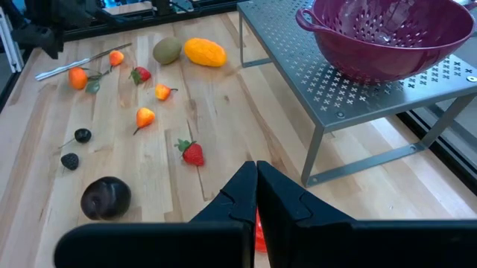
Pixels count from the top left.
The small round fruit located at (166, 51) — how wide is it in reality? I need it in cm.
I'd estimate 6.6 centimetres.

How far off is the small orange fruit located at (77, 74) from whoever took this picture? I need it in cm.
Approximately 49.8 centimetres.

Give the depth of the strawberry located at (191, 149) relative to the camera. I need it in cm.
Estimated at 37.7 centimetres.

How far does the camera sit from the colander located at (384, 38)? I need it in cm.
Roughly 30.3 centimetres.

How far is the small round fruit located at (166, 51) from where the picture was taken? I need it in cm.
Close to 54.0 centimetres.

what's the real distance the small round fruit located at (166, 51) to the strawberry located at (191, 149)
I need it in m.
That's roughly 0.277 metres.

